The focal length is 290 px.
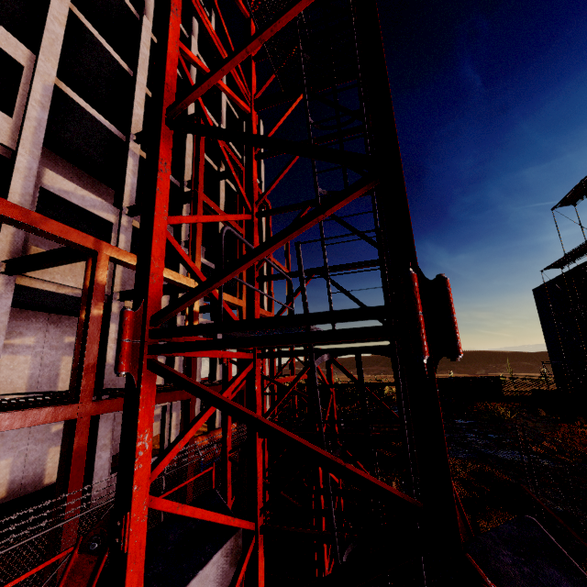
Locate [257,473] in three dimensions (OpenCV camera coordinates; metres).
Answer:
(-0.53, 2.66, 4.33)

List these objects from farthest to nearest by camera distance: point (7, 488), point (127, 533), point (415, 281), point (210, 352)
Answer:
point (7, 488) → point (210, 352) → point (127, 533) → point (415, 281)

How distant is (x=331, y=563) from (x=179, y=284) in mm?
9329

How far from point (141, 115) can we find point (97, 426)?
14.8 metres

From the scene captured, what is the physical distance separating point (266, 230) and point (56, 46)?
1271 cm

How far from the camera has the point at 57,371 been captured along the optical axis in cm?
1370

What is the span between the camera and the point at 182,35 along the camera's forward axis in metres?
20.6

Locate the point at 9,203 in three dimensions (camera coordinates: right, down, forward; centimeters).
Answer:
(-563, -179, 582)

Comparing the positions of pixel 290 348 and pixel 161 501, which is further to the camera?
pixel 290 348

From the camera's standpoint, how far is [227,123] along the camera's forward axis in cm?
2816

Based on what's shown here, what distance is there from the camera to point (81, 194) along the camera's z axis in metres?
11.6

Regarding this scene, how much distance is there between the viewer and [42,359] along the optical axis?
1319cm

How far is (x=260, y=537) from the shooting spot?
13.7 feet

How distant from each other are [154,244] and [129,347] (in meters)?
1.01

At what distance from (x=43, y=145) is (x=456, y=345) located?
64.1 feet

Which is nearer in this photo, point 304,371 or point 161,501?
point 161,501

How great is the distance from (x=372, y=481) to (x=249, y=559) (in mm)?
3538

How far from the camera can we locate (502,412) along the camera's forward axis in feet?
75.3

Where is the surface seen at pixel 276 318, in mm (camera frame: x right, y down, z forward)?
(-134, 199, 2320)

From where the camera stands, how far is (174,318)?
15.9 metres

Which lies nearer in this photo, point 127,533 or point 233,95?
point 127,533

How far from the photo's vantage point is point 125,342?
2.48 metres

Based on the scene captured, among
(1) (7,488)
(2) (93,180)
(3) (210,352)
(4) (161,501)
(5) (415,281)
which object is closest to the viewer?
(5) (415,281)
